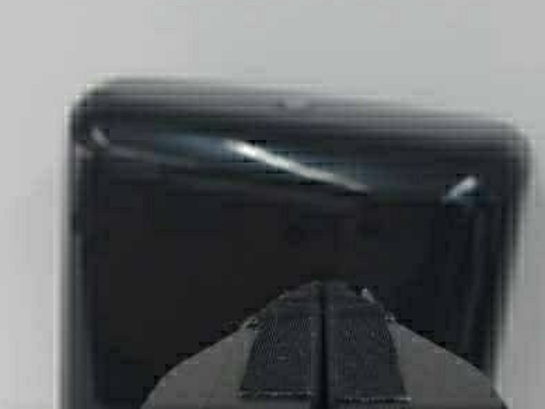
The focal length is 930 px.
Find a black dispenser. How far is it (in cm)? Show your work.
Location: (293, 254)
Edges: (62, 333), (498, 333)
Apparent size = 498 - 62 = 436 px
Physical size: about 29.8 cm
Distance from the camera = focal length * physical size / apparent size = 930 * 29.8 / 436 = 63.6 cm
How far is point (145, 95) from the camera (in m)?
0.63
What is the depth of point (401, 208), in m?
0.57
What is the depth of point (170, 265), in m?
0.60
